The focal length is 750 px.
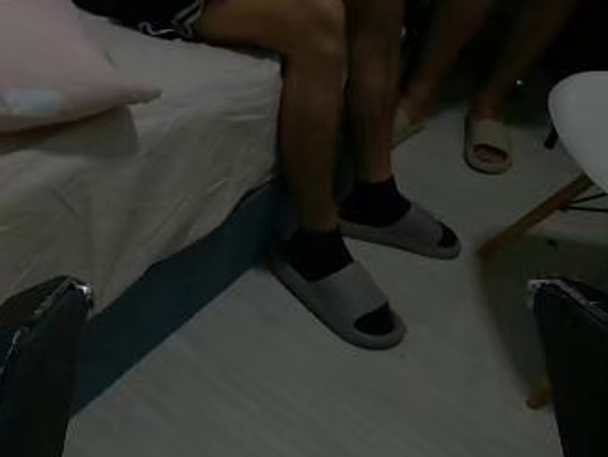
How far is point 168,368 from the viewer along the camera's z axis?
3.555 ft

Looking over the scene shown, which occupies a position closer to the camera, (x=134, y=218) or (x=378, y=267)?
(x=134, y=218)

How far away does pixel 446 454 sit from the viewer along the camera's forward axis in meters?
1.08

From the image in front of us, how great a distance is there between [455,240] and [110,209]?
79.0cm

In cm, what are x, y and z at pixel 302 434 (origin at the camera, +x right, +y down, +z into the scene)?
(-0.5, 28.5, 105.4)

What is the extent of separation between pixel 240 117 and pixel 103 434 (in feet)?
1.48

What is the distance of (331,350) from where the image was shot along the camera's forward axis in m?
1.19

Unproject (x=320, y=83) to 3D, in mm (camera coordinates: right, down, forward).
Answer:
(21, -206, 1077)

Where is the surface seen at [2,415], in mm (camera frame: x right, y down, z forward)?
(-31, 19, 76)

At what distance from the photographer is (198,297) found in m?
1.16

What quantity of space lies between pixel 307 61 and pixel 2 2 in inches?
18.17

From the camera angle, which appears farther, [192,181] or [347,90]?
[347,90]

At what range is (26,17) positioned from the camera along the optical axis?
0.71 meters

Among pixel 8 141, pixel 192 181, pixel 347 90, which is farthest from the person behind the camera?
pixel 347 90

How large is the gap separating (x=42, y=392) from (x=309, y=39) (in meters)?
1.00

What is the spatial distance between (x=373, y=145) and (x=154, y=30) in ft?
1.45

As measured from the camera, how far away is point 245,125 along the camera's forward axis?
1024 mm

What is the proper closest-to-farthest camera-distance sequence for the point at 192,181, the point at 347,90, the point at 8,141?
1. the point at 8,141
2. the point at 192,181
3. the point at 347,90

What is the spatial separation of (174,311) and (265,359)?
6.20 inches

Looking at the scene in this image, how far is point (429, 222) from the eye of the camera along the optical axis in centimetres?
141.9

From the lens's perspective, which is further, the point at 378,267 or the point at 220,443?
the point at 378,267

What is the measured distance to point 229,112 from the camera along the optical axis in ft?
3.20

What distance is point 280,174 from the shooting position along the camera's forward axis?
1204 mm
